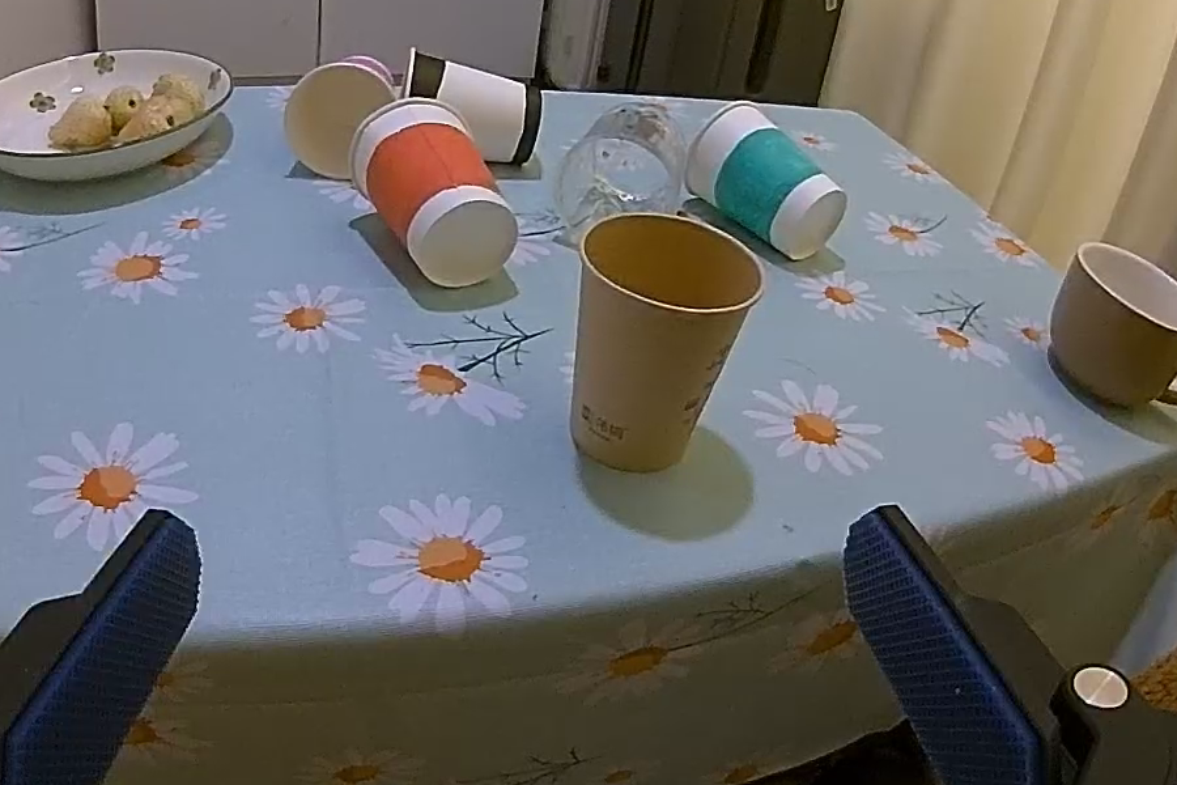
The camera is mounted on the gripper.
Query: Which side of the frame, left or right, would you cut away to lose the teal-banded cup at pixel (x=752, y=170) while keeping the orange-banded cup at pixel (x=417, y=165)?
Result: Right
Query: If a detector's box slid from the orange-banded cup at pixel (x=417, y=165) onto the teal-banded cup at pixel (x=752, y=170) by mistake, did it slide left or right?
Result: Right
